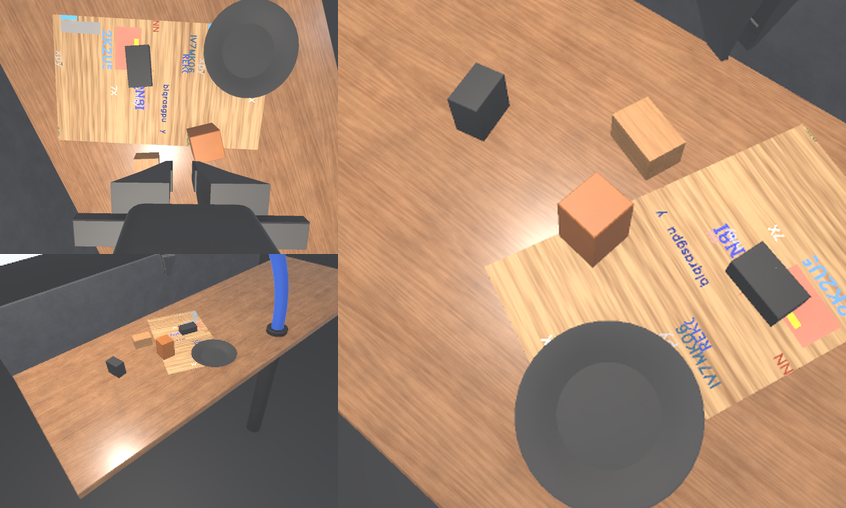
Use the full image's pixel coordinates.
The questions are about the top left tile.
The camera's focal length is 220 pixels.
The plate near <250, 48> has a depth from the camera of 445 mm.
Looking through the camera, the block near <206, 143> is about 409 mm away.
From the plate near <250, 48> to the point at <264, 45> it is 27 mm.
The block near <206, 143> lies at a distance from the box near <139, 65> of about 194 mm.
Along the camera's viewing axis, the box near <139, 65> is 427 mm out.
